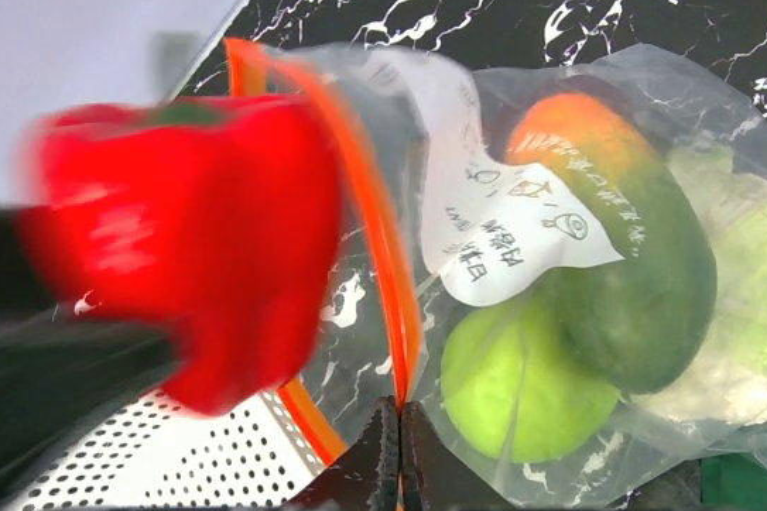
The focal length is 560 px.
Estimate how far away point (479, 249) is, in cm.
17.5
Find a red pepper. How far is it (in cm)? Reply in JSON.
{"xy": [185, 212], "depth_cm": 12.2}
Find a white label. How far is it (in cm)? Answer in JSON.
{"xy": [500, 223], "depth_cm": 18.1}
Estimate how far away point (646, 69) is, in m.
0.31
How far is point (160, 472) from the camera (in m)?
0.41
